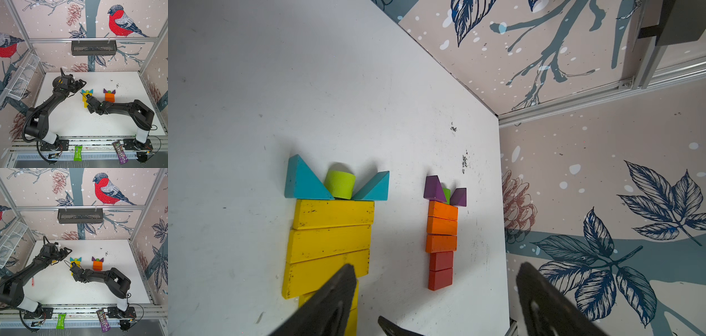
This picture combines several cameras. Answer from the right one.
Question: How far is the orange carrot at (440,227) laterally from where the fingertips are?
Answer: Right 11 mm.

Question: I want to know how far the orange carrot at (440,227) is from the camera.
Answer: 383 mm.

